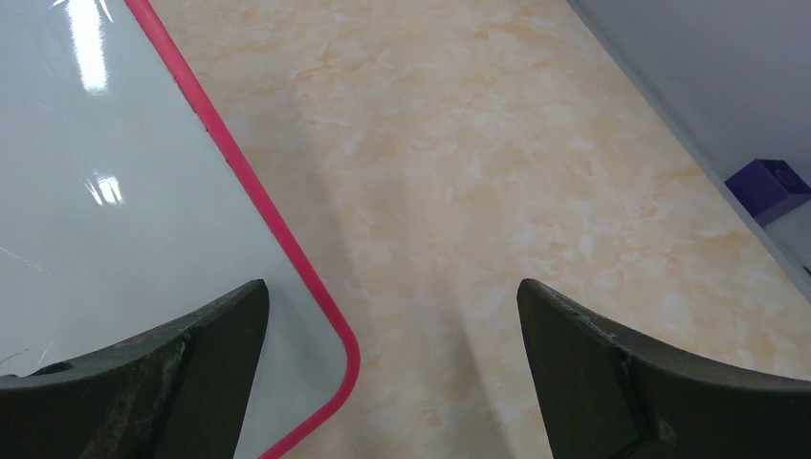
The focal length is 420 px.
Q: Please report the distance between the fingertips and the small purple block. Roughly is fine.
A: Roughly 272 millimetres
